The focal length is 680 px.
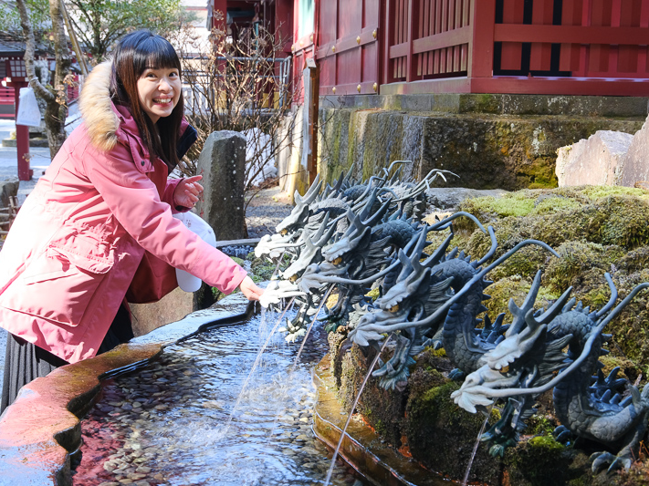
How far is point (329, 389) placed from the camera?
110 inches

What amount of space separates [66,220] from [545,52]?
389 cm

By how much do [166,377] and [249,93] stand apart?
22.8 feet

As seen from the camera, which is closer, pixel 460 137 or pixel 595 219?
pixel 595 219

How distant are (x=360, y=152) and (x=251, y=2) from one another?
17073mm

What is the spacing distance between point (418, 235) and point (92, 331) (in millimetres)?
1314

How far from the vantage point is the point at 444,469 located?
6.63 feet

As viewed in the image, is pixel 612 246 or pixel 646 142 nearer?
pixel 612 246

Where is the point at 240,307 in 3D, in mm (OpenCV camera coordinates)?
(-496, 383, 4039)

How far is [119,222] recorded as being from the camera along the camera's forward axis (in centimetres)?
241

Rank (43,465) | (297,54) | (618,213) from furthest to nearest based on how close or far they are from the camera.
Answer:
(297,54) → (618,213) → (43,465)

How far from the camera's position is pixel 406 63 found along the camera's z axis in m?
6.60

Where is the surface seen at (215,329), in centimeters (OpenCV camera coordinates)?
(-60, 48, 376)

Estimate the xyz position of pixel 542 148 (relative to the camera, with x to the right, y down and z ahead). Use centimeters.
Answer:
(156, -68, 488)

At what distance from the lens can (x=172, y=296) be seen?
17.7ft

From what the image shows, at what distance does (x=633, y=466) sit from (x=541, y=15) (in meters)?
4.08

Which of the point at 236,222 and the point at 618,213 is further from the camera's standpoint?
the point at 236,222

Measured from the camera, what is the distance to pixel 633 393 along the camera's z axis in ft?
5.43

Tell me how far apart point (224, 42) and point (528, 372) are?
844cm

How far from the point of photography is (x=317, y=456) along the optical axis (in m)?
2.40

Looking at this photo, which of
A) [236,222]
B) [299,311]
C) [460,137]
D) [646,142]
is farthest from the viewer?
[236,222]

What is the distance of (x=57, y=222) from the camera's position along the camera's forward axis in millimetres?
2427

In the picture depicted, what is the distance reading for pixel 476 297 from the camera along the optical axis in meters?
1.78
